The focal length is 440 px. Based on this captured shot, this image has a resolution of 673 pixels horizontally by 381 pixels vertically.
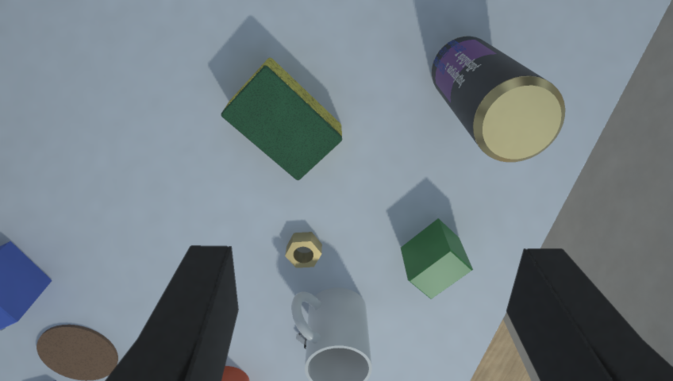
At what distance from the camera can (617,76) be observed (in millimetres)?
379

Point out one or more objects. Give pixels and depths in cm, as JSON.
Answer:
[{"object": "sponge", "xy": [283, 120], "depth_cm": 35.8}, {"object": "block", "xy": [435, 259], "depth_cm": 40.6}, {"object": "coaster", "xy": [77, 352], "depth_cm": 52.9}, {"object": "can", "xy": [498, 99], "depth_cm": 25.0}, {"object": "mug", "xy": [334, 329], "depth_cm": 43.6}, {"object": "nut", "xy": [301, 256], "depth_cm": 46.0}]

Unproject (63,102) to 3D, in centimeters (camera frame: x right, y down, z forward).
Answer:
(-23.7, -7.6, 38.6)

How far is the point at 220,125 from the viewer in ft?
1.303

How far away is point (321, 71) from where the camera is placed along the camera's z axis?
37.5 centimetres

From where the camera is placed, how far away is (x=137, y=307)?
1.642 ft

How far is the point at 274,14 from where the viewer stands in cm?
35.3

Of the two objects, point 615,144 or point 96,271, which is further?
point 615,144

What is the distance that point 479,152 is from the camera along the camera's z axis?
0.412 m

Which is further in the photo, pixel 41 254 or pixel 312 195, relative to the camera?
pixel 41 254

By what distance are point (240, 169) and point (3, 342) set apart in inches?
14.86

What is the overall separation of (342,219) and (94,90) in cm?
25.1

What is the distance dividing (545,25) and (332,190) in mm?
230

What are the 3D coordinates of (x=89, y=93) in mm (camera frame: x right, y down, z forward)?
(-212, -84, 382)

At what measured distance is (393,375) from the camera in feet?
1.833

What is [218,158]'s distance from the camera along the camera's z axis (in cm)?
41.3

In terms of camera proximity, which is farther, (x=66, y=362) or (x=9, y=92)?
(x=66, y=362)

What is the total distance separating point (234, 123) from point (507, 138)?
8.23 inches
